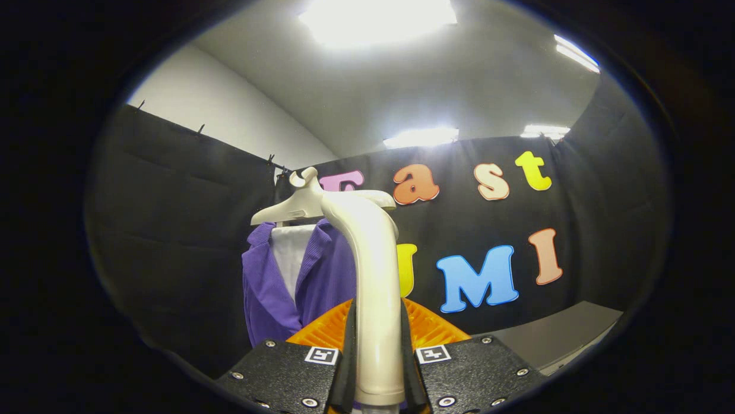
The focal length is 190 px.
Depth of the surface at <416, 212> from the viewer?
35.0 inches.

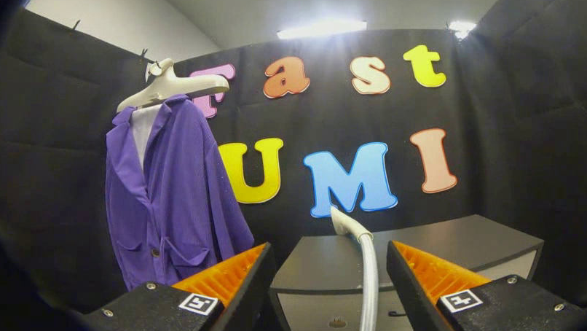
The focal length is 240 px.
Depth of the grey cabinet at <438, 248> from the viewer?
15.7 inches.

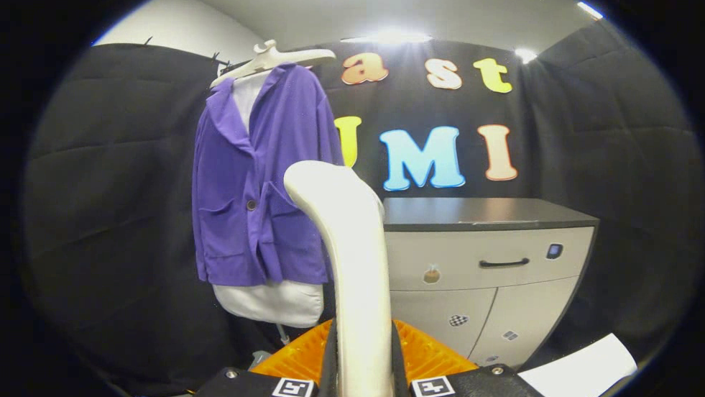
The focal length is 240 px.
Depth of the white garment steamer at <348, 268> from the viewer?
4.8 inches.

